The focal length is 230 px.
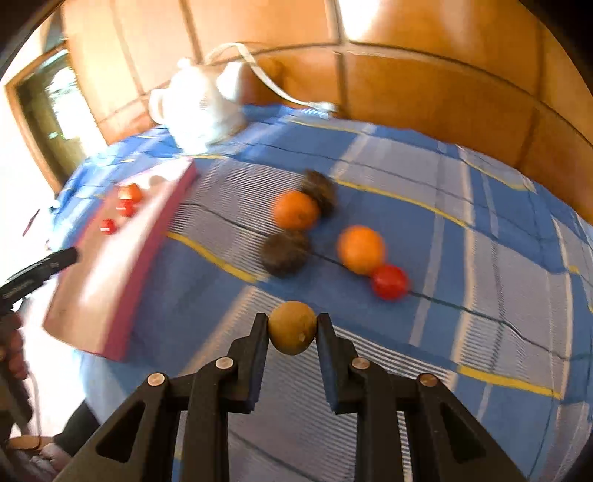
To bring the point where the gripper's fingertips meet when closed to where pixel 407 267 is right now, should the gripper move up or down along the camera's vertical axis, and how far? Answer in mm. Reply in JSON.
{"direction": "up", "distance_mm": 28}

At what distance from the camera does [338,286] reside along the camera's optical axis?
17.8cm

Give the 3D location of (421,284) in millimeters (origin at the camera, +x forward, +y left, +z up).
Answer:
(167, -108, -21)

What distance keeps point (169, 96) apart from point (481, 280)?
55.4 centimetres

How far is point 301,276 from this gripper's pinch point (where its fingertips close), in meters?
0.063

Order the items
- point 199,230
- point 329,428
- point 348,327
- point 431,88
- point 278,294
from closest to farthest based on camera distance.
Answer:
point 329,428 → point 348,327 → point 278,294 → point 199,230 → point 431,88

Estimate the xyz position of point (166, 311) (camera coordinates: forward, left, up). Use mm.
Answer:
(178, 112, -47)

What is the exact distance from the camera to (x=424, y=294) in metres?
0.161

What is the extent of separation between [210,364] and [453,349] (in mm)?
164

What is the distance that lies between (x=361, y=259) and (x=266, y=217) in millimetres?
116

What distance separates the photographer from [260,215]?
9.44 inches

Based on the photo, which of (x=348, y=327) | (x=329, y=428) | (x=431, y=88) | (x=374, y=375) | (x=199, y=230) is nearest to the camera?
(x=374, y=375)

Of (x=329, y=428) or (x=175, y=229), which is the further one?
(x=175, y=229)

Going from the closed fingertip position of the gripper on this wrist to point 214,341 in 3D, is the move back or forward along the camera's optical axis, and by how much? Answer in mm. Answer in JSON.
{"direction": "forward", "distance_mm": 31}

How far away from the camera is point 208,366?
0.242ft

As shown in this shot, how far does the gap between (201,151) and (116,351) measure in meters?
0.372

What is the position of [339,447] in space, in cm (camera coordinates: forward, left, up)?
(10.5, -3.0, -11.9)

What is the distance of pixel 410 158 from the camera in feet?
0.900

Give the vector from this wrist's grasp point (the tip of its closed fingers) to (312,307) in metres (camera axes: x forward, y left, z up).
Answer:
(0.041, -0.014, -0.001)

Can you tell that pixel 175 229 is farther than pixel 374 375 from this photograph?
Yes

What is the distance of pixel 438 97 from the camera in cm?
26.6

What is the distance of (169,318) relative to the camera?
0.568ft

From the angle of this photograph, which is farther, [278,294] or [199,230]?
[199,230]

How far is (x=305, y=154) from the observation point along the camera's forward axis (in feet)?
0.995

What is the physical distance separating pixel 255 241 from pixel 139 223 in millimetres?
193

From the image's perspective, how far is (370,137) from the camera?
322 millimetres

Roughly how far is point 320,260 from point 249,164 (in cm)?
19.4
